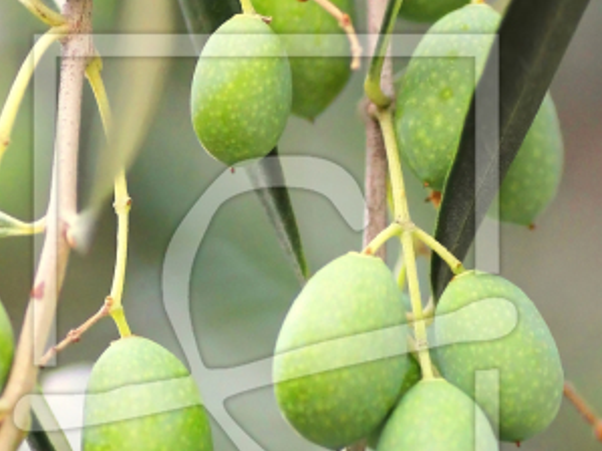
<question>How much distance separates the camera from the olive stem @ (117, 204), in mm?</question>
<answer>Roughly 235 mm</answer>
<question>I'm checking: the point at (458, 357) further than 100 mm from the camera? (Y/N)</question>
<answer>Y</answer>
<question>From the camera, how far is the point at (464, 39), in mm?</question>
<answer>Roughly 240 mm</answer>
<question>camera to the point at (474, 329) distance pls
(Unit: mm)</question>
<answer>Roughly 230 mm</answer>
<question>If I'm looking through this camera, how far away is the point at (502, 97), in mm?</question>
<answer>Roughly 226 mm</answer>
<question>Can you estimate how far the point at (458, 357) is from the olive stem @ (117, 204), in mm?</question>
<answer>Roughly 40 mm</answer>
